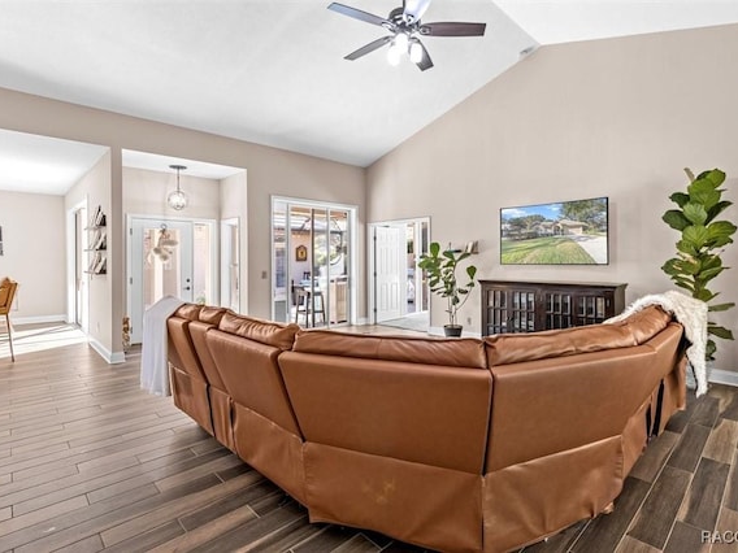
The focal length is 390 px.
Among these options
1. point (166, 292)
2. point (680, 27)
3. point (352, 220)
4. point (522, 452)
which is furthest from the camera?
point (352, 220)

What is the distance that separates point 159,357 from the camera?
310cm

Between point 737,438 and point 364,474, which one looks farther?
point 737,438

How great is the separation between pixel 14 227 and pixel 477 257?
8.88 m

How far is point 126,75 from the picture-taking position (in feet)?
14.2

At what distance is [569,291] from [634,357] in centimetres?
336

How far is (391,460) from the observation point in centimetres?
166

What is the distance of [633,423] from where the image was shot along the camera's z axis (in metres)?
2.11

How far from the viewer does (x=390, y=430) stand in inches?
63.6

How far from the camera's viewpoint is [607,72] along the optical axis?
4.72 metres

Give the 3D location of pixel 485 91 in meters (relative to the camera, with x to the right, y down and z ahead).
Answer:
(1.80, -2.85, 5.91)

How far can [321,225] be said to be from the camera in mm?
7364

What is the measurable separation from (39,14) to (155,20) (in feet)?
2.93

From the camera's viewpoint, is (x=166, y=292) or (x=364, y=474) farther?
(x=166, y=292)

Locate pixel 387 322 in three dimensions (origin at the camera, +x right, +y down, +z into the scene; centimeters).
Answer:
(40, 96, 801)

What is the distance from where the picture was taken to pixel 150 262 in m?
6.36

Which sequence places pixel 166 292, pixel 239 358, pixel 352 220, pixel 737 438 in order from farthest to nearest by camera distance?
pixel 352 220
pixel 166 292
pixel 737 438
pixel 239 358

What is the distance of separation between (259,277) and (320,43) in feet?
11.4

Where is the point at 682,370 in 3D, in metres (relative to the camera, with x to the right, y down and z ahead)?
(2.48, 0.75, 2.98)

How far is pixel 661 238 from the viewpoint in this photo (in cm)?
436

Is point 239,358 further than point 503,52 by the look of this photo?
No

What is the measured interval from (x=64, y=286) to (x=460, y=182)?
8.44 metres

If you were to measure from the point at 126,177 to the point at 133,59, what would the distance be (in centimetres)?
245
